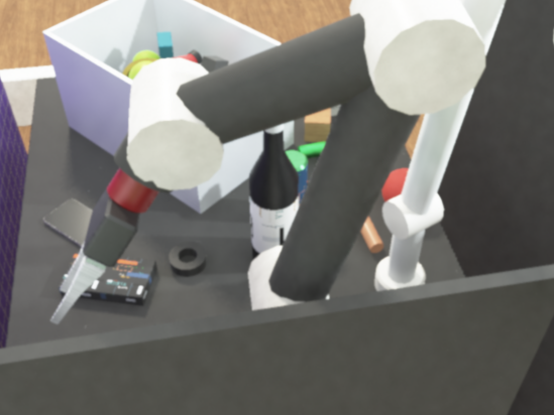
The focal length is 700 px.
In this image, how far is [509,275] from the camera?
2.748 feet

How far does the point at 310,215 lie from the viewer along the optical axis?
0.791 metres

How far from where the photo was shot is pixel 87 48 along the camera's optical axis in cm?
137.3

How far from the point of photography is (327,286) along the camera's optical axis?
0.865 meters

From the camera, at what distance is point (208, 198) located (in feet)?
4.150

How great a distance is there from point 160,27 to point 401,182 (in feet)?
2.067

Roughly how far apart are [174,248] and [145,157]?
1.446ft

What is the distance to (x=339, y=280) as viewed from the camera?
1160 millimetres

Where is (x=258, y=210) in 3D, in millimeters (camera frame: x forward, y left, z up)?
(1076, 28, -4)

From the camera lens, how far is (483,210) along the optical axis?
5.096 ft

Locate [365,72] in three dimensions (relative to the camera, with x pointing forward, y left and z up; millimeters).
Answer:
(651, -84, 128)

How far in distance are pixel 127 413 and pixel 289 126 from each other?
668 millimetres

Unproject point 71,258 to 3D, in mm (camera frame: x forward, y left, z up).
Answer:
(1198, 347, -86)

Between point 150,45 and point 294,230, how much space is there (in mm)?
821

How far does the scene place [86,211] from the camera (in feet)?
4.148

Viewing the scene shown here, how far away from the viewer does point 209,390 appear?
876 mm

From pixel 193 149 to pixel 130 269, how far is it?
1.460ft

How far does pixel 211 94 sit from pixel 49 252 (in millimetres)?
605
